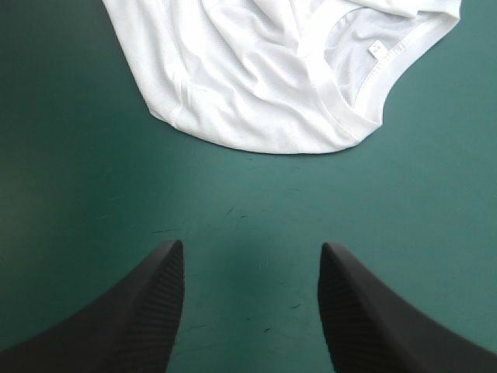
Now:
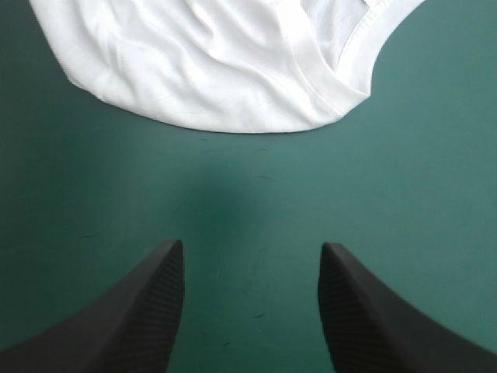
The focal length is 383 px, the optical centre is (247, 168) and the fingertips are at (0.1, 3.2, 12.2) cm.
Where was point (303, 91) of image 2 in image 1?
[327, 122]
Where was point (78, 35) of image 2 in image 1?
[159, 81]
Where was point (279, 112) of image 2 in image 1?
[308, 137]
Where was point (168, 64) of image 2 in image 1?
[223, 101]
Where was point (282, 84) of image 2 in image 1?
[311, 116]
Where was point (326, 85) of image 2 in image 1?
[345, 117]
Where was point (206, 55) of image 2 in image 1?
[252, 95]
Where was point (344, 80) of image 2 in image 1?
[360, 113]
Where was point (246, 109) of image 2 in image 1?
[283, 134]
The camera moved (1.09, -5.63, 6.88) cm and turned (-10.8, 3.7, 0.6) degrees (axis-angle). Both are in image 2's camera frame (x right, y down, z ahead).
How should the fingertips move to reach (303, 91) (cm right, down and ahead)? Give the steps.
Same point in image 1: (327, 122)
Lens distortion: small
Without the rotation = (327, 122) rotated by (10.8, -3.7, -0.6) degrees = (303, 46)
Shift in y = 46 - 91 = -45 px
Pixels from centre = 46 - 168 = -122 px
Depth = (focal length · move down - pixels from centre · move ahead) / shift = (383 · (-5.63) - (-122) · 6.88) / (-45) = (-2156.29 - (-839.36)) / (-45) = -1316.93 / (-45) = 29.3 cm
Right of the camera = (x - centre x) · depth / focal length = (303 - 247) · 29.3 / 383 = 4.3 cm
Down from the camera = (y - centre y) · depth / focal length = (91 - 168) · 29.3 / 383 = -5.9 cm
Offset = (right, down, depth) - fingertips = (4.3, -5.9, 29.3) - (0.1, 3.2, 12.2) = (4.2, -9.1, 17.1) cm
Is that point where the fingertips would close? no
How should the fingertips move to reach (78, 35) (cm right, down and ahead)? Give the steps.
Same point in image 1: (159, 81)
Lens distortion: small
Without the rotation = (159, 81) rotated by (10.8, -3.7, -0.6) degrees = (124, -1)
Shift in x = 124 - 78 = 46 px
Pixels from centre = 124 - 247 = -123 px
Depth = (focal length · move right - pixels from centre · move ahead) / shift = (383 · 1.09 - (-123) · 6.88) / 46 = (417.47 - (-846.24)) / 46 = 1263.71 / 46 = 27.5 cm
Right of the camera = (x - centre x) · depth / focal length = (78 - 247) · 27.5 / 383 = -12.1 cm
Down from the camera = (y - centre y) · depth / focal length = (35 - 168) · 27.5 / 383 = -9.5 cm
Offset = (right, down, depth) - fingertips = (-12.1, -9.5, 27.5) - (0.1, 3.2, 12.2) = (-12.2, -12.7, 15.3) cm
Is that point where the fingertips would close? no
